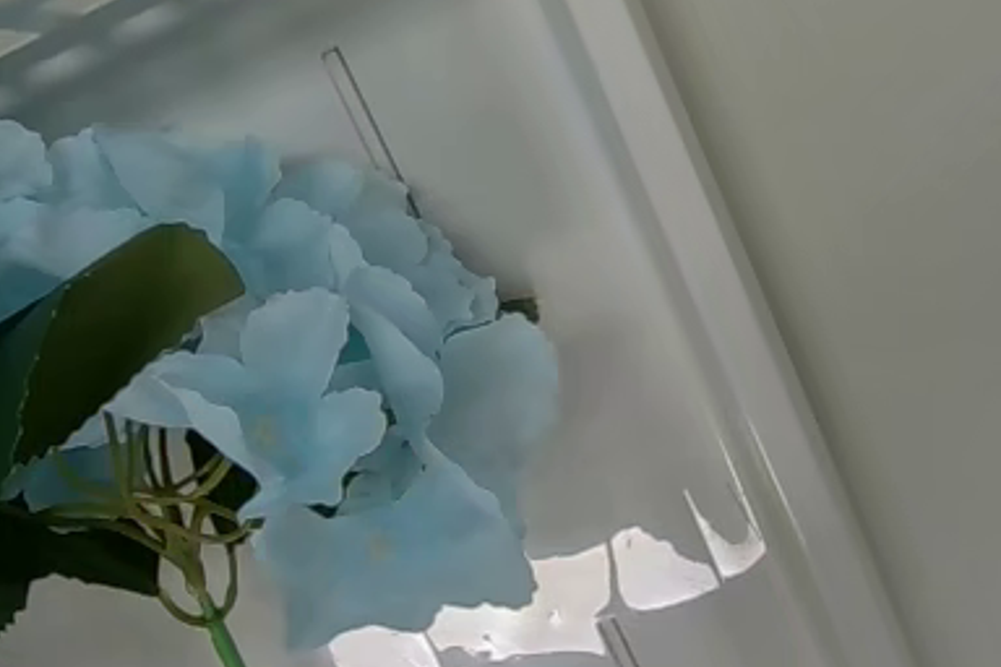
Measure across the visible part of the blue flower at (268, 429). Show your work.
Actual size ≈ 3.0 cm
Opposite edges: (227, 355), (309, 503)
Size in pixels = √((309 − 227)² + (503 − 355)²) = 169 px
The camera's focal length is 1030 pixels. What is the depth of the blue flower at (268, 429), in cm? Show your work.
Distance = focal length × actual size / size in pixels = 1030 × 3.0 / 169 = 18.3 cm
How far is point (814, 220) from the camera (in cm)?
27.5
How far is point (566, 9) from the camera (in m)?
0.229
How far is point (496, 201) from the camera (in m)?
0.268
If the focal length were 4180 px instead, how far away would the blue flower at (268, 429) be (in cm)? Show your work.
Distance = focal length × actual size / size in pixels = 4180 × 3.0 / 169 = 74.2 cm
